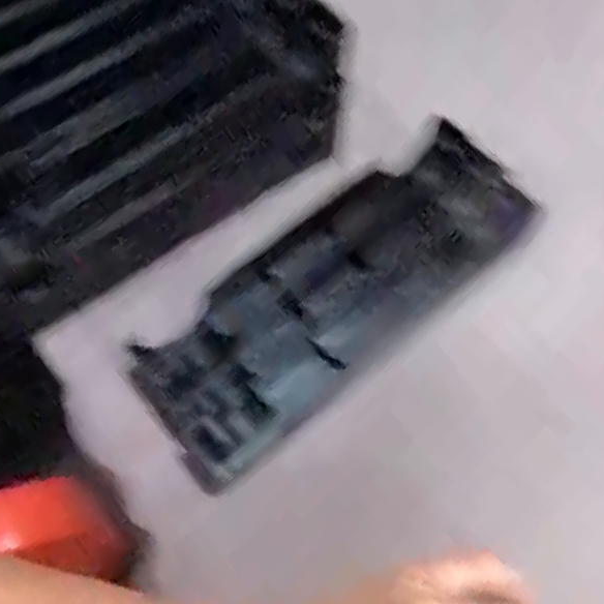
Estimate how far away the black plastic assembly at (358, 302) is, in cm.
35.5
